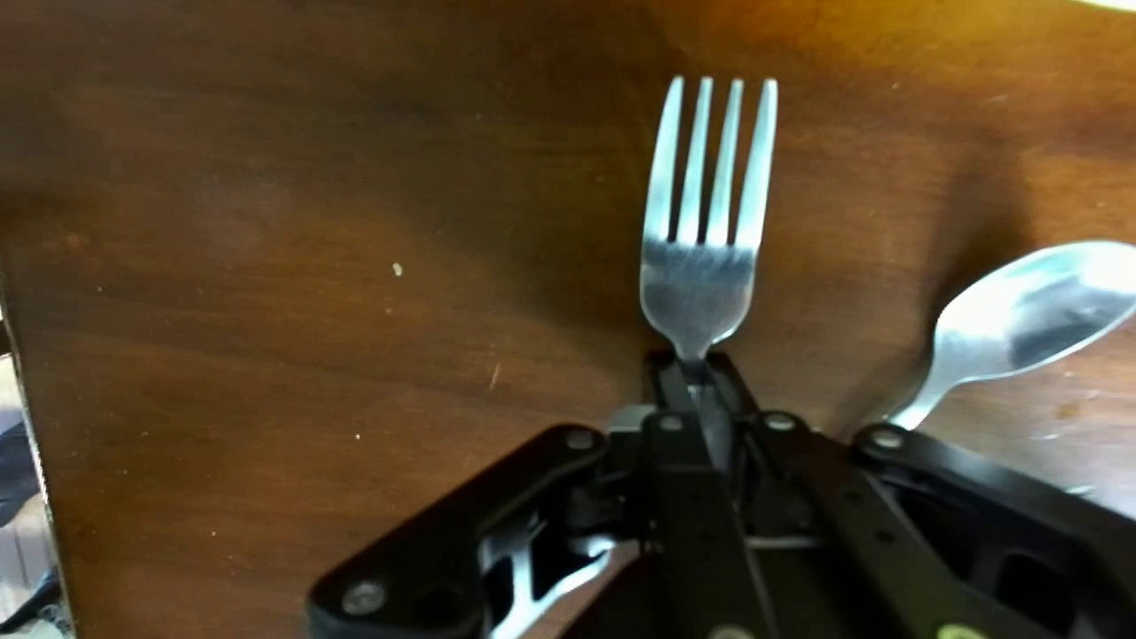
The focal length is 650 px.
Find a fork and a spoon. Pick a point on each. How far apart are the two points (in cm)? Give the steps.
Fork: at (699, 284), depth: about 16.4 cm
Spoon: at (1035, 312), depth: about 16.6 cm
Offset across the image: about 8.6 cm
Depth offset = 16.6 - 16.4 = 0.2 cm
Distance = sqrt(offset across the image^2 + depth offset^2) = sqrt(8.6^2 + 0.2^2) = 8.6 cm
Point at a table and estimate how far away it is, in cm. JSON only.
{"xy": [266, 222], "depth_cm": 17.4}
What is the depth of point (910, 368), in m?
0.176
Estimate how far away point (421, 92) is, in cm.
16.0
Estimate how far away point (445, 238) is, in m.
0.173
